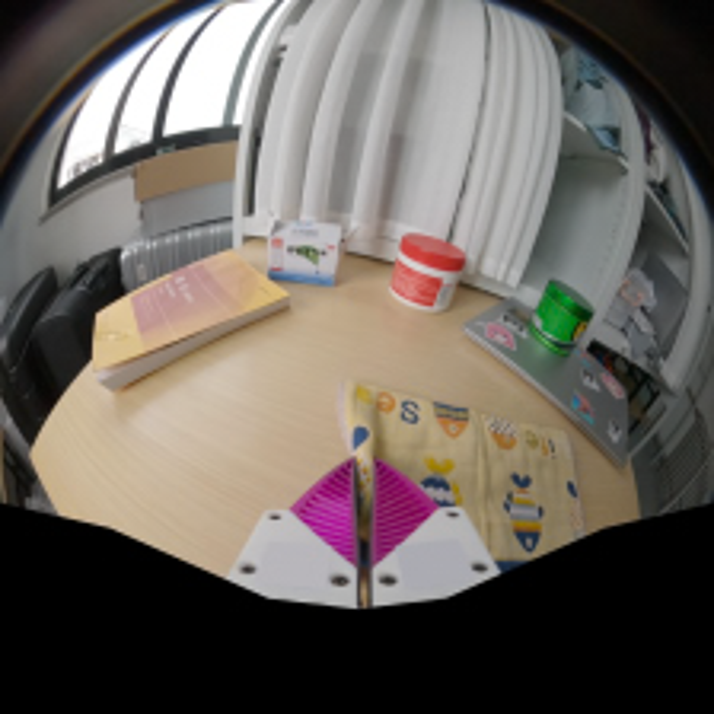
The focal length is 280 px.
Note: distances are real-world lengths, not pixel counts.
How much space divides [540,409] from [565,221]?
2.172 feet

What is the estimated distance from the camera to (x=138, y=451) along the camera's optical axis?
0.523ft

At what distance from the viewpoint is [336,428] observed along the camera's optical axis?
21.9cm

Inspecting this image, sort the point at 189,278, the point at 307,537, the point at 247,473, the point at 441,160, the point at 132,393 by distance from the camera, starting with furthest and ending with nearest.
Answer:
the point at 441,160
the point at 189,278
the point at 132,393
the point at 247,473
the point at 307,537

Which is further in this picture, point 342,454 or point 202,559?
point 342,454

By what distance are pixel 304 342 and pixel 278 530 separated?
226 mm

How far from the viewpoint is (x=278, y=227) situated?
347 millimetres

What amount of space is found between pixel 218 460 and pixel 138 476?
0.07 meters

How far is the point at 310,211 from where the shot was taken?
1.299 ft

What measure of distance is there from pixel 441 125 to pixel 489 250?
0.745 feet

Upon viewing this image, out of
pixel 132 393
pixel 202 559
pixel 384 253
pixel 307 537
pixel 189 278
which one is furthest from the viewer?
pixel 384 253

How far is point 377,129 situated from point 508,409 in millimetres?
417

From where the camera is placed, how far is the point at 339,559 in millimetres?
70

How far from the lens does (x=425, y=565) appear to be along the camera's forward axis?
6.6cm

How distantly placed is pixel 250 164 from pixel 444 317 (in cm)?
45.7

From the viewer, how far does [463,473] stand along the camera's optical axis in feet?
0.63

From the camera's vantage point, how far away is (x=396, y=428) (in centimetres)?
21.7

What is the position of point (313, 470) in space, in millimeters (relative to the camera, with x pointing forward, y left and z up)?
(188, 31, -82)

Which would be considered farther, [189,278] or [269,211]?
[269,211]

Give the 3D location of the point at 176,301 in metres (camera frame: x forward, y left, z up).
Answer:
(0.280, 0.217, 0.066)

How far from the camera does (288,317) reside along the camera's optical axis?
1.066ft

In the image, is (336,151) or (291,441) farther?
(336,151)

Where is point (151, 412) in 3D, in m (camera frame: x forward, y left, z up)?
(0.189, 0.179, -0.049)
